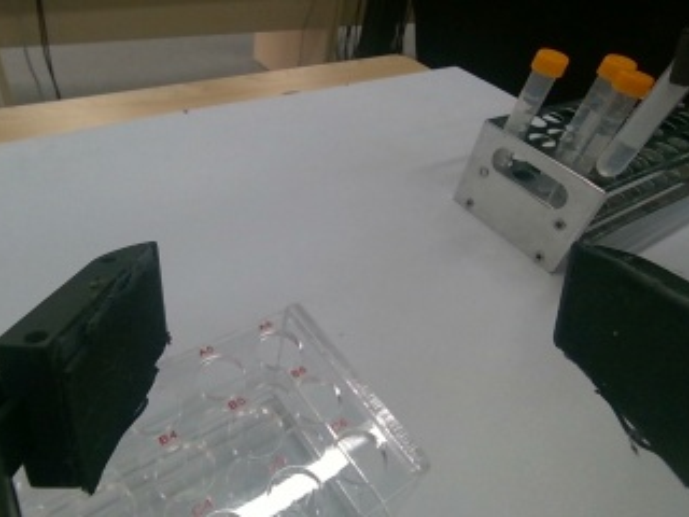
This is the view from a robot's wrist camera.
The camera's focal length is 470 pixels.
Q1. Give me the difference in range between the rack near 524,201 and the plate near 287,431, the first being farther. A rough figure will do.
A1. about 0.20 metres

Q2. Camera distance of point 44,33? A rough figure will do.
A2. about 1.23 metres

Q3. depth of point 110,317
A rough figure will do.
A3. about 0.07 metres

Q4. Distance of point 481,455 from the lens? A rough figure will do.
A4. about 0.24 metres

Q5. What is the depth value of point 52,444? A rough figure will do.
A5. about 0.06 metres

